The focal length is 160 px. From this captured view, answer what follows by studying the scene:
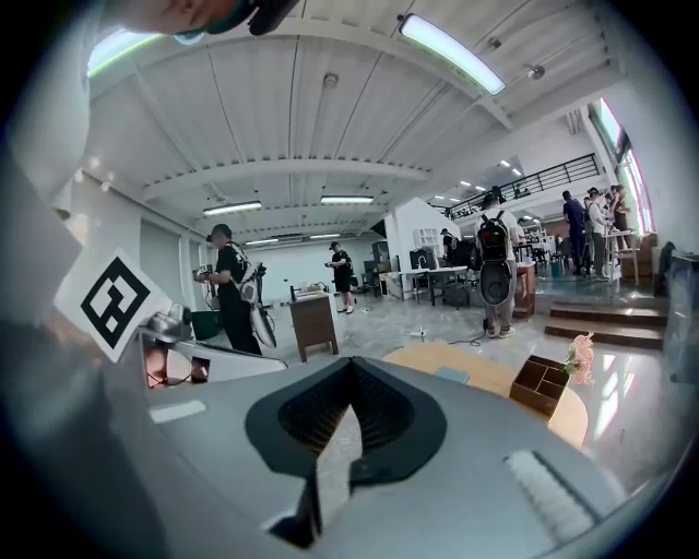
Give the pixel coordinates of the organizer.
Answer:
[541, 385]

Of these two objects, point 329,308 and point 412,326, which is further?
point 412,326

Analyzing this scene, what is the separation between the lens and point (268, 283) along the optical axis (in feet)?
14.70

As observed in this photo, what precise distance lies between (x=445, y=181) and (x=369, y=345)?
11.295ft

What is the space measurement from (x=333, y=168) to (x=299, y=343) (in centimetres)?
255.6

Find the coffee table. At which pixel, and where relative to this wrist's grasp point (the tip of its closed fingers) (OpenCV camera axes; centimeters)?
(481,376), offset (57.2, 38.3, 44.8)

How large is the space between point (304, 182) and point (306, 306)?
94.85 inches

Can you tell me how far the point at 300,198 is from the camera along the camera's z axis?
3.43 m

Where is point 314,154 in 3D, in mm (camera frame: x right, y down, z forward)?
(-591, -1873, 2142)

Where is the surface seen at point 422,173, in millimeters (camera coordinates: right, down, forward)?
(1400, -2113, 2875)

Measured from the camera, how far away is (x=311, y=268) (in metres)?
4.91

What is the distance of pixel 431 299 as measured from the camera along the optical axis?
3.34m

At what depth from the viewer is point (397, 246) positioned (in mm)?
4830

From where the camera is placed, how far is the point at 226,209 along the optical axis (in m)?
2.50

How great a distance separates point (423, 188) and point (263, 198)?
11.298 feet

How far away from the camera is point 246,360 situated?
109mm

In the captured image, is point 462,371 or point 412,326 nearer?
point 462,371

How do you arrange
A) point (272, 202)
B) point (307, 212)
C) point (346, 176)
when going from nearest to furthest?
point (346, 176)
point (272, 202)
point (307, 212)

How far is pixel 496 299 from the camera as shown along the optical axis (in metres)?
1.44
